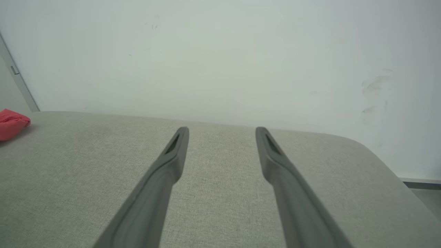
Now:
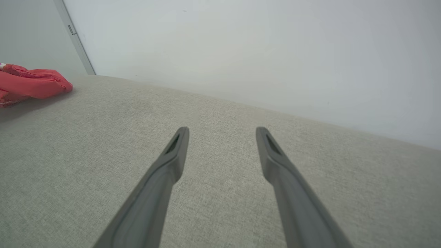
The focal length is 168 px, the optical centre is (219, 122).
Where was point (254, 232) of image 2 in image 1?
[188, 183]
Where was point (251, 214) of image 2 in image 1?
[186, 176]
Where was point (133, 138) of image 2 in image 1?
[101, 152]
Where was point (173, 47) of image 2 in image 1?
[122, 81]
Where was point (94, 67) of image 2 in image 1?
[38, 104]
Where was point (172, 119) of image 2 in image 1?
[130, 136]
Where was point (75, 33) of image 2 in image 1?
[18, 73]
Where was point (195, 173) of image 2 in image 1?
[151, 164]
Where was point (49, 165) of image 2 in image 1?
[37, 179]
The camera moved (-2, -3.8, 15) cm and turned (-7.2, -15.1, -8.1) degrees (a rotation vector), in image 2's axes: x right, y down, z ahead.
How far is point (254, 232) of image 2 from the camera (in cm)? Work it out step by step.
In image 1: (188, 183)
Lens distortion: small
With the camera's turn undone = (188, 183) rotated by (7.2, 15.1, 8.1) degrees = (226, 157)
Shift in y = 157 - 232 = -75 px
Pixels from centre = 157 - 122 = 35 px
Depth = (focal length * move down - pixels from centre * move ahead) / shift = (168 * (-3.8) - 35 * 15) / (-75) = (-638.4 - 525) / (-75) = -1163.4 / (-75) = 15.5 cm
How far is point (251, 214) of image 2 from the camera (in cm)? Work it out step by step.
In image 1: (186, 176)
Lens distortion: small
With the camera's turn undone = (186, 176) rotated by (7.2, 15.1, 8.1) degrees = (225, 151)
Shift in y = 151 - 214 = -63 px
Pixels from centre = 151 - 122 = 29 px
Depth = (focal length * move down - pixels from centre * move ahead) / shift = (168 * (-3.8) - 29 * 15) / (-63) = (-638.4 - 435) / (-63) = -1073.4 / (-63) = 17.0 cm
